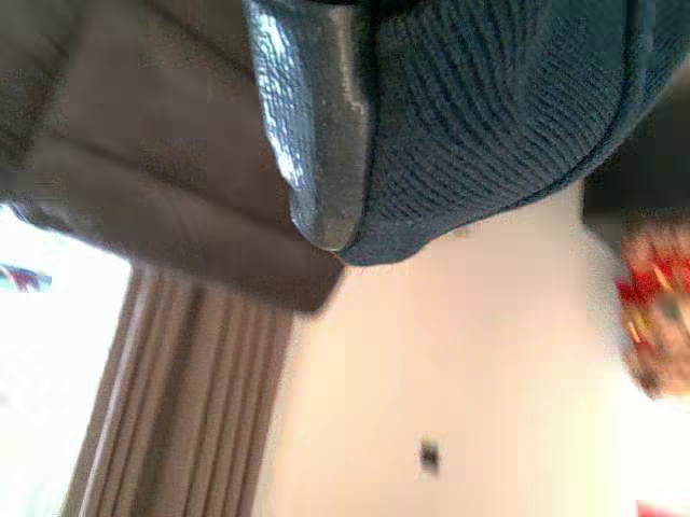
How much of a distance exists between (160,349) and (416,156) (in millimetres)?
1224

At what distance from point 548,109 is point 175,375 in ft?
4.18

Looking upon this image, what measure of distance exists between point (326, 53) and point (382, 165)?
0.064 feet

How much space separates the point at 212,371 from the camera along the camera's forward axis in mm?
1240

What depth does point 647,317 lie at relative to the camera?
1.06 metres

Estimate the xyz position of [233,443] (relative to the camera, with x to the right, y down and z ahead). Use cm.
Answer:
(-33.9, 54.0, 126.8)

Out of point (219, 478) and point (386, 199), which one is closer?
point (386, 199)

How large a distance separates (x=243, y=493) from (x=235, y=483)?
47mm

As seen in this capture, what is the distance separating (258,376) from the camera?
1.32m

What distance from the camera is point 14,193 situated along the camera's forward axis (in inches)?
32.37

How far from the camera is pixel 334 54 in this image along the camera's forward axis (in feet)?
0.22

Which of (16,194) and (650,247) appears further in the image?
(650,247)

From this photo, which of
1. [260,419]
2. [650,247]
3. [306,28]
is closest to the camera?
[306,28]

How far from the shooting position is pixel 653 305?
3.480 feet

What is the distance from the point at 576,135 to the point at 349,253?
0.05 metres

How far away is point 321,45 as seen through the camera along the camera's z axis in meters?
0.07

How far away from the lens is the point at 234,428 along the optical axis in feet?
4.14

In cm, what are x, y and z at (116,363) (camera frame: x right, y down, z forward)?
(-60.0, 26.5, 110.8)

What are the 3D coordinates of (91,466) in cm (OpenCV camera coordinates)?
(-65.1, 52.3, 107.4)

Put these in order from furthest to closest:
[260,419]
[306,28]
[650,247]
[260,419] > [650,247] > [306,28]

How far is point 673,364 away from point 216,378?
1.19 meters

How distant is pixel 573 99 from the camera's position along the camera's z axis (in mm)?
72

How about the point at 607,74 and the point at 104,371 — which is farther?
the point at 104,371
